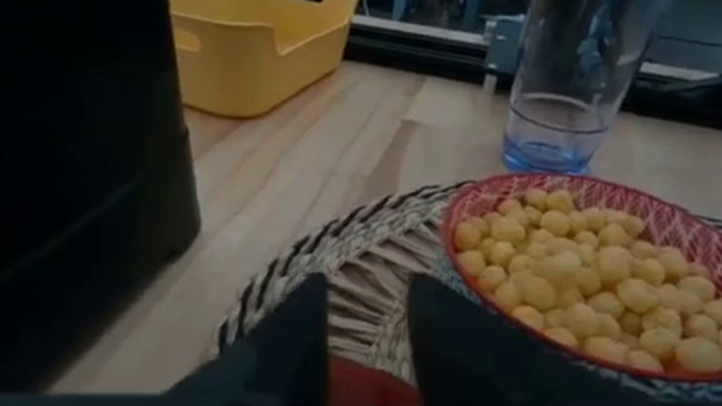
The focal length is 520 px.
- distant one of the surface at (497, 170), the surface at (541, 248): The surface at (497, 170)
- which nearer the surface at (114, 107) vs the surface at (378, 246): The surface at (114, 107)
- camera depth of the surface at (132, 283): 23.1 cm
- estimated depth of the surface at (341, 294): 25.2 cm
